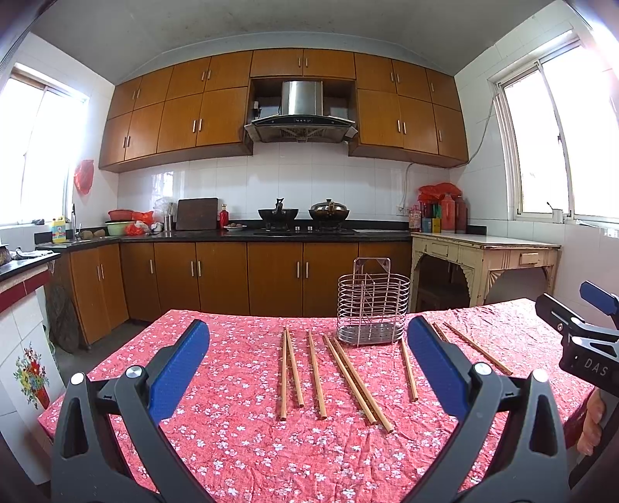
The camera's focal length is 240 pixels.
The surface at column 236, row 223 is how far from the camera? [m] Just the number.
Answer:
2.05
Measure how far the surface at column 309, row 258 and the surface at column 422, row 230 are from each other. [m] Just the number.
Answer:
1.14
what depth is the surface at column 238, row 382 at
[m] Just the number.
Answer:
0.31
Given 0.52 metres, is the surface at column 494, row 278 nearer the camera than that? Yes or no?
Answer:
no
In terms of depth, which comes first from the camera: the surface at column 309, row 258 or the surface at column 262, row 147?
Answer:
surface at column 309, row 258
